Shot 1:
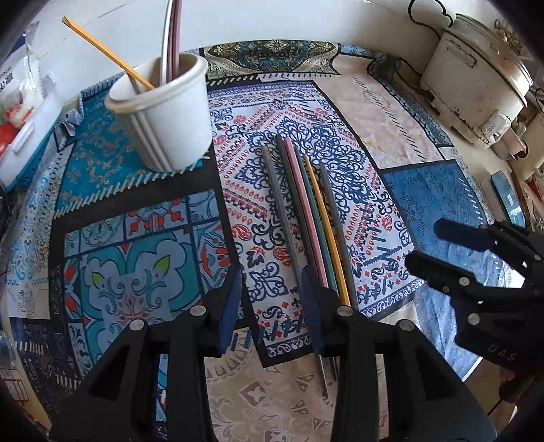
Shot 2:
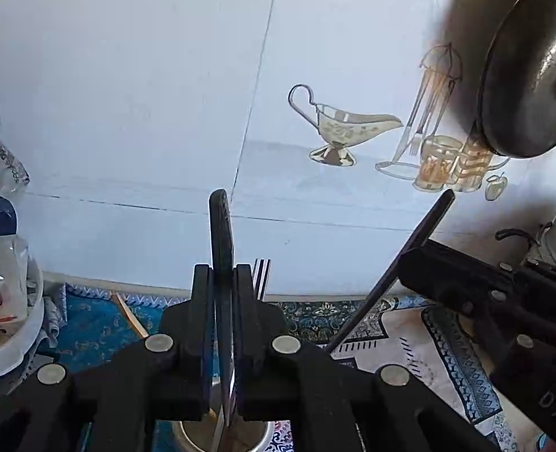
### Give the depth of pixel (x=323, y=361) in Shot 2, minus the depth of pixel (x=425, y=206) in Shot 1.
-4.8 in

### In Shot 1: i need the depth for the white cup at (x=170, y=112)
Approximately 5.1 in

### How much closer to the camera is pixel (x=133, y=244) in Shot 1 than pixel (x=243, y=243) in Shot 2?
10.4 in

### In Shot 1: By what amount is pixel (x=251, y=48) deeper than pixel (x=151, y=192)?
Approximately 2.9 in

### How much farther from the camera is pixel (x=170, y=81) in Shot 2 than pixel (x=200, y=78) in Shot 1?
6.2 in

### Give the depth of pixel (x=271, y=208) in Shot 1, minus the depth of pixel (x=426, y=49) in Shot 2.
-4.9 in

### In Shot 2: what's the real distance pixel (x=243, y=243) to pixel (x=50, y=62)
Approximately 11.6 in

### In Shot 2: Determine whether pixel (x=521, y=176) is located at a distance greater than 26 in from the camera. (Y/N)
N

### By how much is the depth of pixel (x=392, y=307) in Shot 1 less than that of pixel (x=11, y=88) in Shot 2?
3.7 in

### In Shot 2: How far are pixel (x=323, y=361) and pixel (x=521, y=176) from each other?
Approximately 21.5 in

